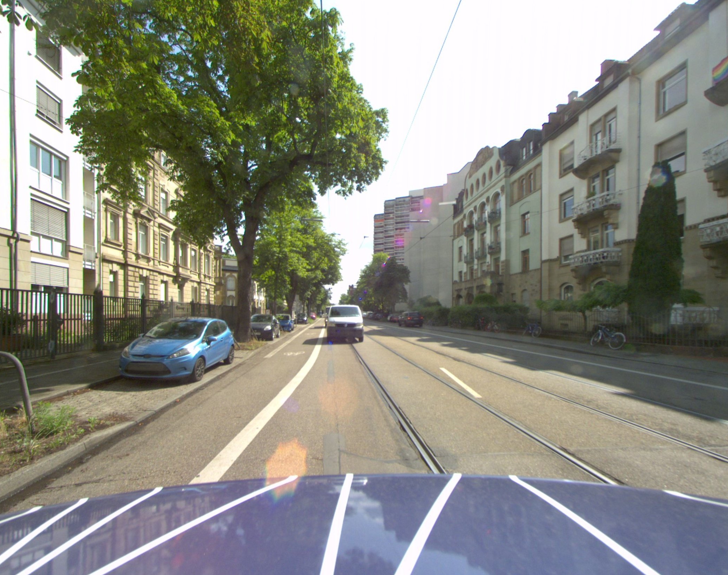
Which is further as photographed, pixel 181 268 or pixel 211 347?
pixel 181 268

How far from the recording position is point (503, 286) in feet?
108

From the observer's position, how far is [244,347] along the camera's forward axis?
42.6 ft

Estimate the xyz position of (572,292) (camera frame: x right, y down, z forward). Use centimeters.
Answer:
(1620, 53, 2564)

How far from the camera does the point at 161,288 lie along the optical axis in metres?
25.7

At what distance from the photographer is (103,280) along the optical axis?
19.0m

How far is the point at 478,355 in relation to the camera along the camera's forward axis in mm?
12246

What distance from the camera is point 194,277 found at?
105ft

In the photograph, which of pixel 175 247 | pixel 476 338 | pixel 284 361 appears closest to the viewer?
pixel 284 361

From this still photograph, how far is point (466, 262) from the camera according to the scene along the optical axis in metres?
41.2

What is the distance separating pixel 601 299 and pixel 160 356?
58.2 ft

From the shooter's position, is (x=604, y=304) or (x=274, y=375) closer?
(x=274, y=375)

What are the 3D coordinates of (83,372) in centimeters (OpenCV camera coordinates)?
(-728, 221, 776)

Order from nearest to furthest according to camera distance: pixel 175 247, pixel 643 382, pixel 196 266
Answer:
pixel 643 382
pixel 175 247
pixel 196 266

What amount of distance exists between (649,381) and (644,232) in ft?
27.3

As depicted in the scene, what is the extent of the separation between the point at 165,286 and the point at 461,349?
2492 cm

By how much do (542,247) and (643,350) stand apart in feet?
57.0

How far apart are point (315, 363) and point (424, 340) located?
9361 millimetres

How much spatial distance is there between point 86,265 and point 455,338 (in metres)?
22.2

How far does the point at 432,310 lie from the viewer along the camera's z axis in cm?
3753

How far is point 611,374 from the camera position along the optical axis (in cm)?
888

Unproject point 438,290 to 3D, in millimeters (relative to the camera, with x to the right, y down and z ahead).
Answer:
(14140, 715, 61276)

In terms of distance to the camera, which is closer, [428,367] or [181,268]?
[428,367]
